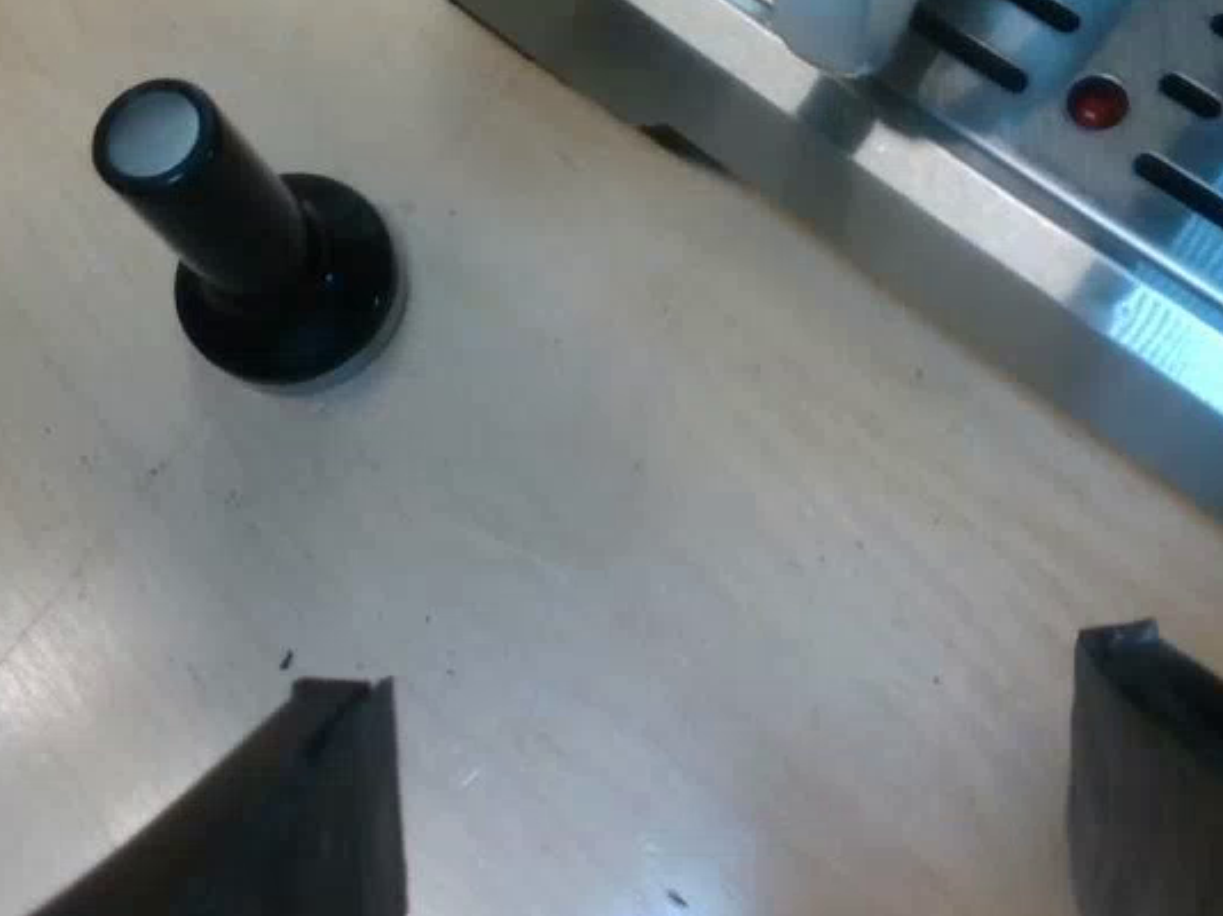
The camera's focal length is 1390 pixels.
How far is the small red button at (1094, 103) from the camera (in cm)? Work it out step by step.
Real size ≈ 1.1 cm
Opposite edges: (1066, 103), (1130, 103)
Size in the image = 1130 − 1066 = 64 px
Depth = focal length × real size ÷ size in the image = 1390 × 1.1 ÷ 64 = 23.9 cm
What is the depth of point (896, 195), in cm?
26.2
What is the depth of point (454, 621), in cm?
29.5
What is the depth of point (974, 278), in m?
0.265
